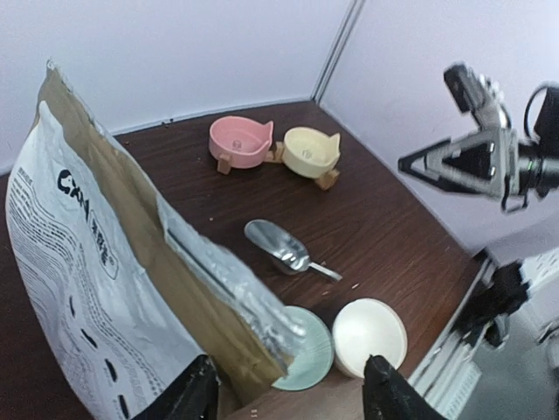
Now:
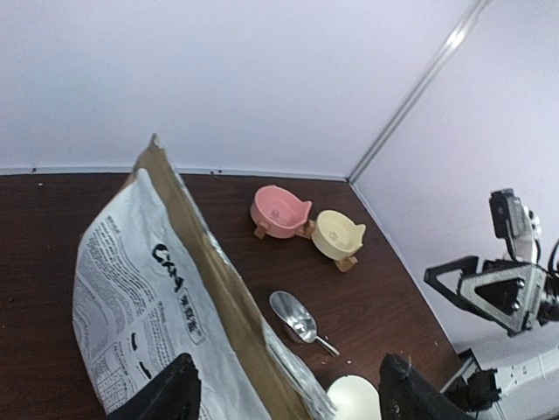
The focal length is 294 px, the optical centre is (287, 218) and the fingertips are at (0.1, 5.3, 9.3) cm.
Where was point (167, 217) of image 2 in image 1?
[62, 134]
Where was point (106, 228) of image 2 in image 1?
[19, 183]
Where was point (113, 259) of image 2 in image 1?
[30, 213]
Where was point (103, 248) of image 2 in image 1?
[20, 207]
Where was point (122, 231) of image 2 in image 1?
[34, 178]
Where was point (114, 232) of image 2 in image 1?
[27, 183]
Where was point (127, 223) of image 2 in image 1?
[36, 168]
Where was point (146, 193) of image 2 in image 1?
[46, 124]
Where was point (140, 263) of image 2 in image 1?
[51, 205]
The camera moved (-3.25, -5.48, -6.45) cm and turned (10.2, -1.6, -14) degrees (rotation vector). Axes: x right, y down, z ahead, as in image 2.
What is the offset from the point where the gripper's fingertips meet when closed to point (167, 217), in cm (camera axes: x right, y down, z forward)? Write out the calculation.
In image 1: (62, 134)
Lens distortion: too large to triangulate
Estimated depth ≈ 20.9 cm
Right of the camera ≈ -9.0 cm
Down from the camera ≈ -0.1 cm
From the fingertips = (right, down, depth) − fingertips = (-9.0, -0.1, 20.9) − (0.1, 5.3, 9.3) = (-9.1, -5.4, 11.6) cm
Between the fingers? no
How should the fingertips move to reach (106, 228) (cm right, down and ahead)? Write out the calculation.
In image 1: (19, 183)
Lens distortion: too large to triangulate
Estimated depth ≈ 22.5 cm
Right of the camera ≈ -15.9 cm
Down from the camera ≈ 0.9 cm
From the fingertips = (right, down, depth) − fingertips = (-15.9, 0.9, 22.5) − (0.1, 5.3, 9.3) = (-16.0, -4.4, 13.2) cm
Between the fingers? no
